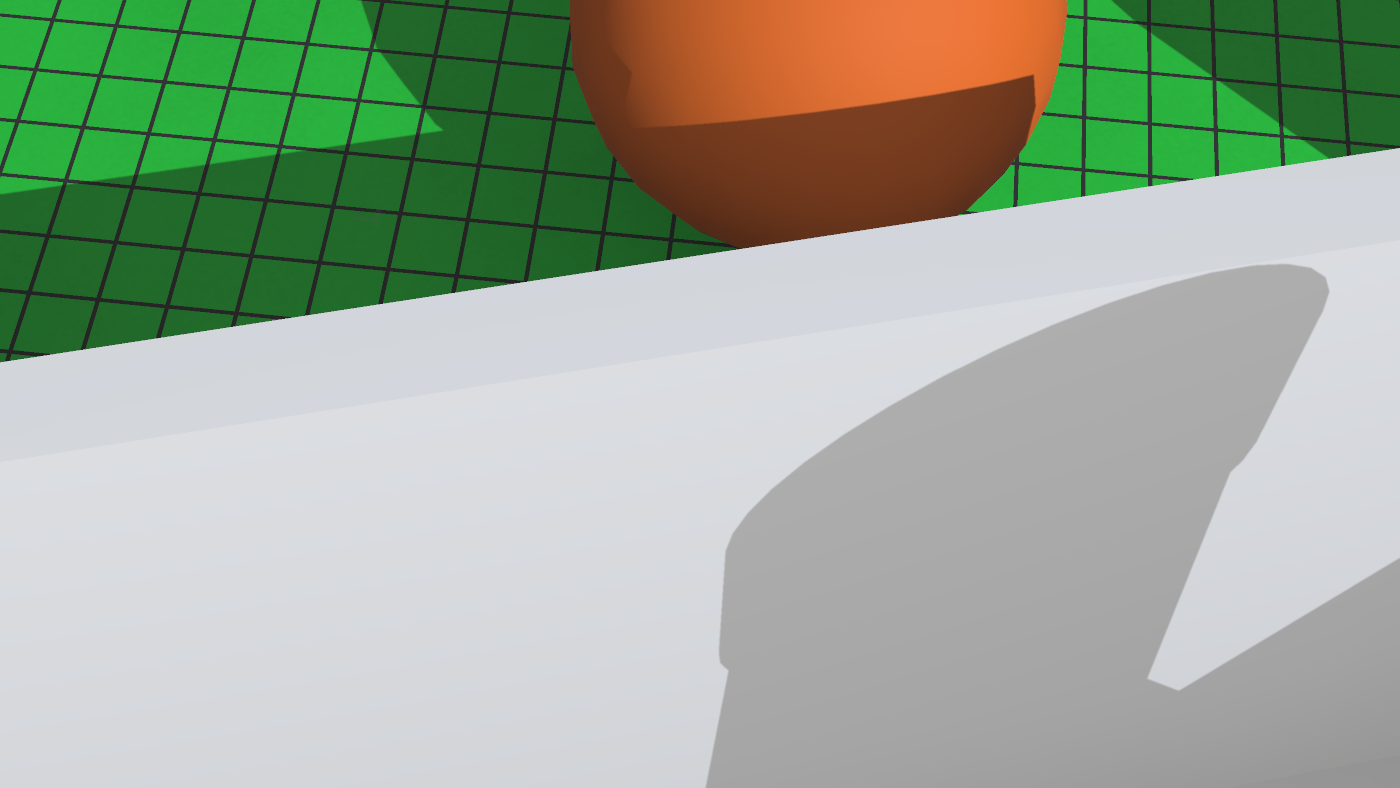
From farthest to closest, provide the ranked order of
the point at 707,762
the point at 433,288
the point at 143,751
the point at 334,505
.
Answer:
the point at 433,288, the point at 707,762, the point at 143,751, the point at 334,505

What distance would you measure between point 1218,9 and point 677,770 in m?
0.164

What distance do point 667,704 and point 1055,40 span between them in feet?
0.365

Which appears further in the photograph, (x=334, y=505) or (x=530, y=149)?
(x=530, y=149)

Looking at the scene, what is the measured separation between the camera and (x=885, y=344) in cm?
14.2

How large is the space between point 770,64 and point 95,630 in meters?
0.117

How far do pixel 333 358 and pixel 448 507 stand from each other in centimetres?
1.7

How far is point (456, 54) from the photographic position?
30.5 centimetres

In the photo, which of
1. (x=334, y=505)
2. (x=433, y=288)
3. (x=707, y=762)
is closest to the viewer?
(x=334, y=505)

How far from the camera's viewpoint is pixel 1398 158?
14.7cm

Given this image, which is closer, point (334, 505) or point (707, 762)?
point (334, 505)

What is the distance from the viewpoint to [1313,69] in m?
0.307

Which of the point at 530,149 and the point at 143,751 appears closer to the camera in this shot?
the point at 143,751

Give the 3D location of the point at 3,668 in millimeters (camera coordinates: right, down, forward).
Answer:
(-53, 21, 157)

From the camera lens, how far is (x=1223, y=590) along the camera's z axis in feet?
0.631

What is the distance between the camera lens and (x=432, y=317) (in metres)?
0.139

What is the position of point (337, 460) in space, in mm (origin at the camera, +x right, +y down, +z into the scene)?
(-25, 5, 141)

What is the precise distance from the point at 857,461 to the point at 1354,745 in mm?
113

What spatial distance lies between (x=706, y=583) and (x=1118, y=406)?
1.43 inches

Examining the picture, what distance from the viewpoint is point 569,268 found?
28.6 cm

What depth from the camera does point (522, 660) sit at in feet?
0.574

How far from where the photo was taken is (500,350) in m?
0.138

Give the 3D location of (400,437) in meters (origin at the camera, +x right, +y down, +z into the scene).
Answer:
(-0.020, 0.003, 0.140)
